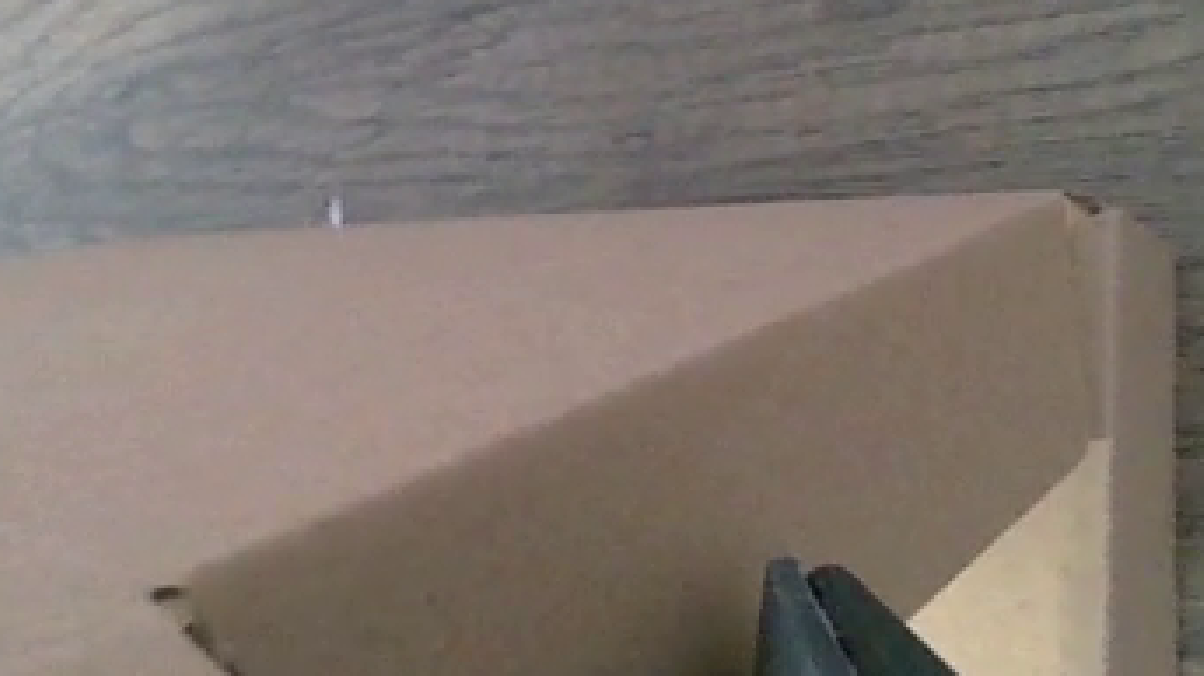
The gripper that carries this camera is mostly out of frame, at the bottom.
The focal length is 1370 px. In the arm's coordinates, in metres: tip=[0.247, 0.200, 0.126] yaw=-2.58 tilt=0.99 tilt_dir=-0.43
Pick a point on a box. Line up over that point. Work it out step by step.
Box: at (253, 611)
Where the gripper would land: (544, 650)
Offset right in the picture ≈ 0.009 m (as if seen from straight overhead; perspective puts the point's pixel left of the landing spot)
Offset up in the picture ≈ 0.001 m
Picture right, in the arm's axes = (cos(yaw), sin(yaw)) = (cos(-2.58), sin(-2.58)) = (-0.846, -0.533)
Picture up, in the arm's axes = (-sin(yaw), cos(yaw)) = (0.533, -0.846)
Move = offset right × picture right + offset up × picture up = 0.009 × (-0.846, -0.533) + 0.001 × (0.533, -0.846) = (-0.007, -0.006) m
New position = tip + move = (0.247, 0.200) + (-0.007, -0.006) = (0.240, 0.194) m
Length of the move = √((-0.007)² + (-0.006)²) = 0.009 m
Lined up before moving (within 0.02 m)? 0.009 < 0.02, so yes
